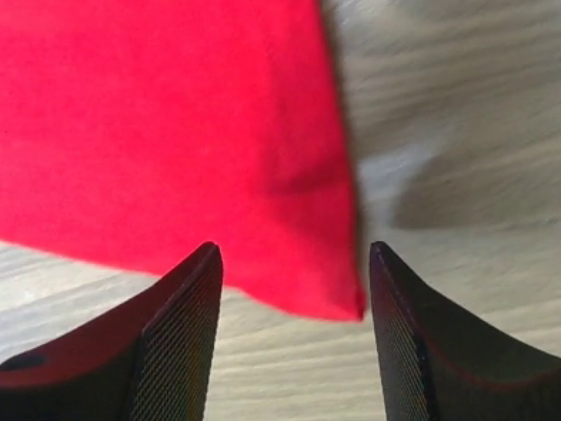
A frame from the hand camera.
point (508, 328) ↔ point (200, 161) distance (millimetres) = 103
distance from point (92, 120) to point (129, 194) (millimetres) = 29
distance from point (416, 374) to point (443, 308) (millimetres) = 19
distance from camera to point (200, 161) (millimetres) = 166
